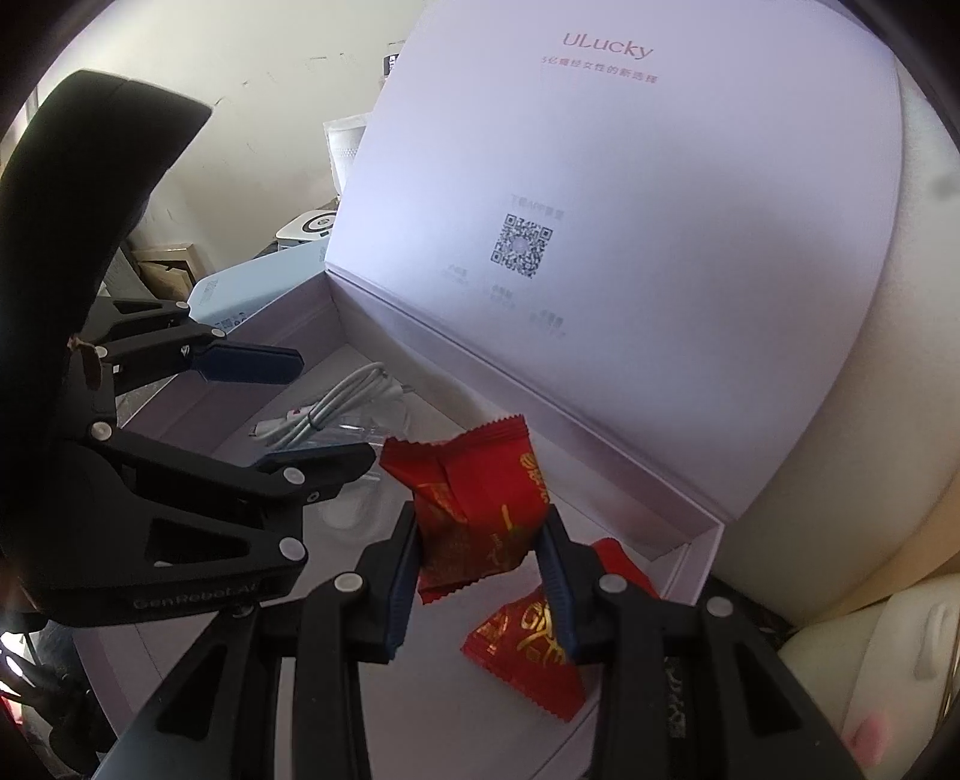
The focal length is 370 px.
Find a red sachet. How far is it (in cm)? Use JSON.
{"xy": [481, 499], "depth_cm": 9.6}
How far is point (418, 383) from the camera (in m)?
0.186
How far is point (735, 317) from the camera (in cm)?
8.5
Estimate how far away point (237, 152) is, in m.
0.351
